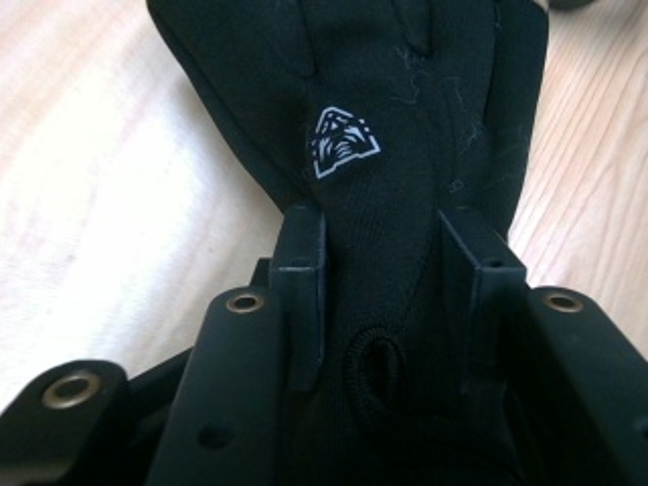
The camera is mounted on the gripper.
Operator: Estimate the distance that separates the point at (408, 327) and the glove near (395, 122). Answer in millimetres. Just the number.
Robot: 48
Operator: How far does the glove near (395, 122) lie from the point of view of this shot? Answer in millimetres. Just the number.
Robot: 103
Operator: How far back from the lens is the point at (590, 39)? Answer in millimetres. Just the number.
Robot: 169
